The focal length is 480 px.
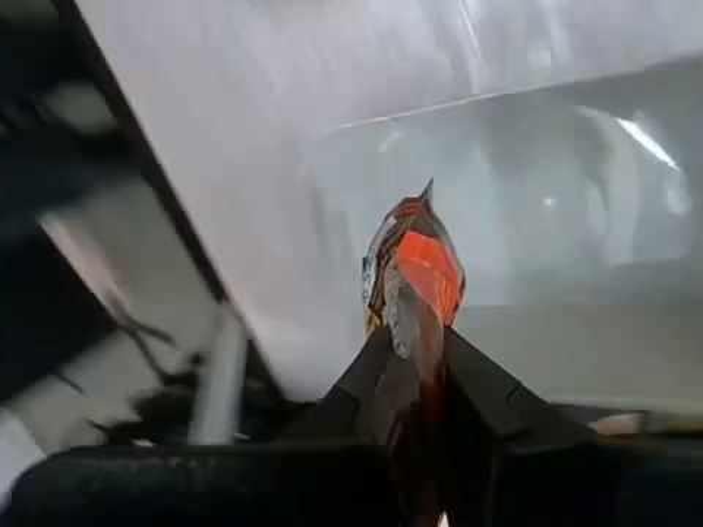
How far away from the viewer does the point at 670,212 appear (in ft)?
0.78

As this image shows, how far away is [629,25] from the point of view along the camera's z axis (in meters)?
0.21

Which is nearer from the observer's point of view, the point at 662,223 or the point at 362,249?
the point at 662,223

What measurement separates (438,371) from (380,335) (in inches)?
0.64

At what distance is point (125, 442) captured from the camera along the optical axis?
50.6 cm

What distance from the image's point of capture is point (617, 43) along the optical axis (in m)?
0.22

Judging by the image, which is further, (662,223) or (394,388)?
(662,223)

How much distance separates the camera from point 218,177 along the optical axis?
357 millimetres

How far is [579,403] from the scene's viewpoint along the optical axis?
0.22m

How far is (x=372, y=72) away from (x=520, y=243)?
0.13m

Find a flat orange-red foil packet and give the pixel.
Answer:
(410,274)

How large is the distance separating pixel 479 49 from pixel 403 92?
0.05m

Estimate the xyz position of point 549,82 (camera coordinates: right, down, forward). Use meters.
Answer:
(0.101, -0.092, 0.238)

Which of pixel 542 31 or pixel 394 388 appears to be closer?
pixel 394 388

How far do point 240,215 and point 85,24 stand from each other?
17.5 centimetres

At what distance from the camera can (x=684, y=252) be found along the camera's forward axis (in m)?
0.24

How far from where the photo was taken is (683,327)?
0.837 feet

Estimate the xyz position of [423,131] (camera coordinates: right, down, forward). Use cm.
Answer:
(4.2, -7.7, 27.7)
